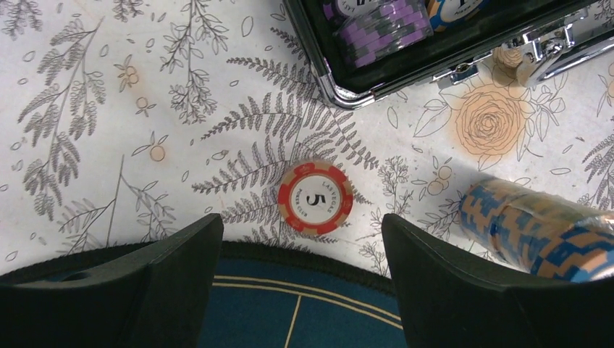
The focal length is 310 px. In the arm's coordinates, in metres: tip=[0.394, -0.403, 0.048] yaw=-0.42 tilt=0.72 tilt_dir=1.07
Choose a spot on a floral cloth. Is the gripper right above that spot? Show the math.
Floral cloth: pixel (165, 112)
Where the gripper would land: (302, 208)
Gap right in the image ≈ -0.073 m
Gap up in the image ≈ 0.050 m
Image right, in the arm's axes = (cos(yaw), sin(yaw)) = (cos(-0.42), sin(-0.42)) = (0.913, -0.408)
Image up, in the arm's axes = (-sin(yaw), cos(yaw)) = (0.408, 0.913)
Move = gap right × image right + gap up × image up = -0.073 × (0.913, -0.408) + 0.050 × (0.408, 0.913) = (-0.046, 0.075) m
Goal = tip + move = (0.394, -0.403) + (-0.046, 0.075) = (0.348, -0.328) m
Length of the move = √((-0.046)² + 0.075²) = 0.088 m
Lined up (within 0.02 m)? 0.088 ≥ 0.02, so no
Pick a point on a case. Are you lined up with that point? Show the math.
Case: pixel (531, 27)
Where the gripper would land: (302, 208)
Gap right in the image ≈ 0.096 m
Gap up in the image ≈ 0.084 m
Image right, in the arm's axes = (cos(yaw), sin(yaw)) = (cos(-0.42), sin(-0.42)) = (0.913, -0.408)
Image up, in the arm's axes = (-sin(yaw), cos(yaw)) = (0.408, 0.913)
Move = gap right × image right + gap up × image up = 0.096 × (0.913, -0.408) + 0.084 × (0.408, 0.913) = (0.122, 0.038) m
Goal = tip + move = (0.394, -0.403) + (0.122, 0.038) = (0.516, -0.365) m
Length of the move = √(0.122² + 0.038²) = 0.128 m
Lined up (within 0.02 m)? 0.128 ≥ 0.02, so no
